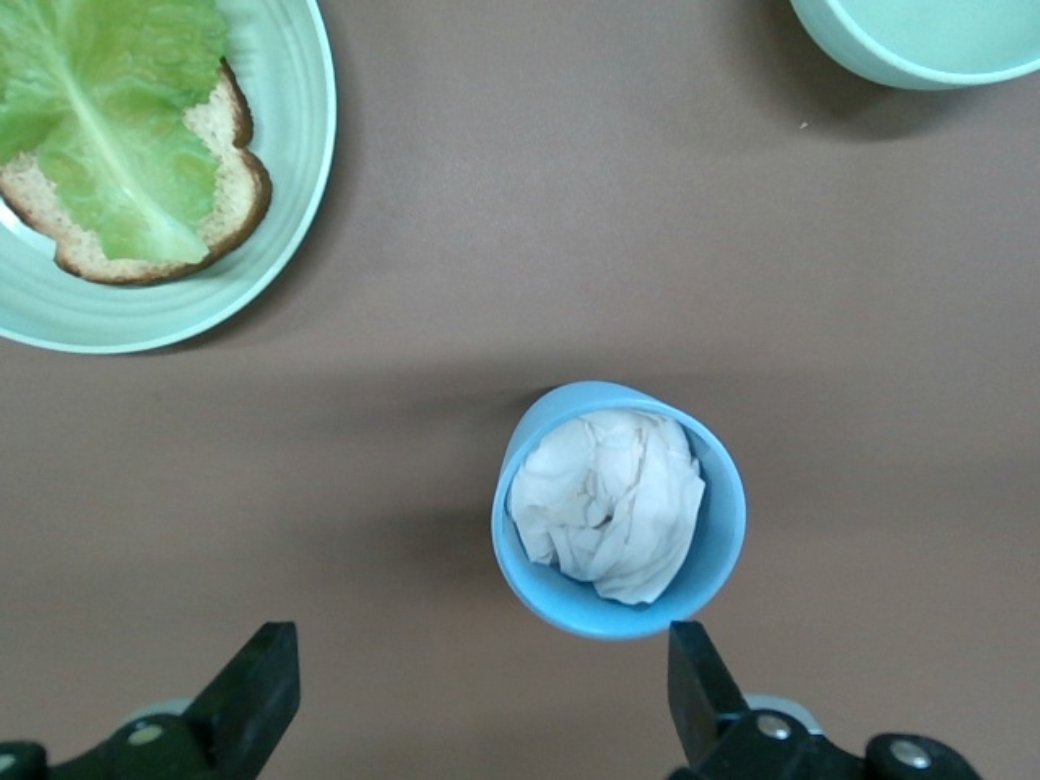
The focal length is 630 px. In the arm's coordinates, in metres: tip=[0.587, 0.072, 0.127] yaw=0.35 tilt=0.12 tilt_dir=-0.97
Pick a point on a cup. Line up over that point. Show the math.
Cup: pixel (564, 602)
Where the gripper would land: (494, 471)
Gap right in the image ≈ 0.024 m
Gap up in the image ≈ -0.017 m
Image right, in the arm's axes = (cos(yaw), sin(yaw)) = (cos(0.35), sin(0.35)) = (0.939, 0.343)
Image up, in the arm's axes = (-sin(yaw), cos(yaw)) = (-0.343, 0.939)
Move = gap right · image right + gap up · image up = 0.024 · (0.939, 0.343) + (-0.017) · (-0.343, 0.939) = (0.028, -0.008) m
New position = tip + move = (0.587, 0.072) + (0.028, -0.008) = (0.615, 0.064) m
Length of the move = √(0.028² + (-0.008)²) = 0.029 m
Lined up to begin with (within 0.02 m)? 0.029 ≥ 0.02, so no
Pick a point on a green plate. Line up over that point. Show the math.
Green plate: pixel (280, 56)
Where the gripper would land: (494, 471)
Gap right in the image ≈ -0.082 m
Gap up in the image ≈ 0.182 m
Image right, in the arm's axes = (cos(yaw), sin(yaw)) = (cos(0.35), sin(0.35)) = (0.939, 0.343)
Image up, in the arm's axes = (-sin(yaw), cos(yaw)) = (-0.343, 0.939)
Move = gap right · image right + gap up · image up = -0.082 · (0.939, 0.343) + 0.182 · (-0.343, 0.939) = (-0.139, 0.143) m
New position = tip + move = (0.587, 0.072) + (-0.139, 0.143) = (0.448, 0.215) m
Length of the move = √((-0.139)² + 0.143²) = 0.199 m
Lined up to begin with (within 0.02 m)? 0.199 ≥ 0.02, so no
